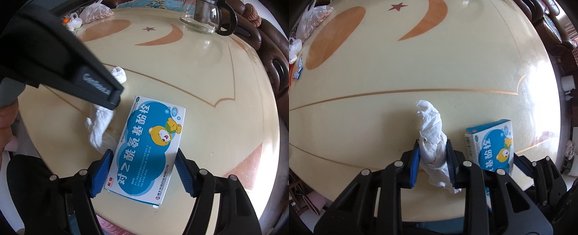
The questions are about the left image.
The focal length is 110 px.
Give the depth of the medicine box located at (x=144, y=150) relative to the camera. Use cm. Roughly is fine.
10
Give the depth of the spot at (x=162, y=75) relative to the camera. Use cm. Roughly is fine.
17
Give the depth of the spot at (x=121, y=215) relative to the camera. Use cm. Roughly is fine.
11
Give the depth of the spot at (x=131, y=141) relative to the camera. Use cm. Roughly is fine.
11
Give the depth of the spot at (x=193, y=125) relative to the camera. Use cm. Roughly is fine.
14
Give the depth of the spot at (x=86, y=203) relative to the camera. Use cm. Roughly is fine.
4
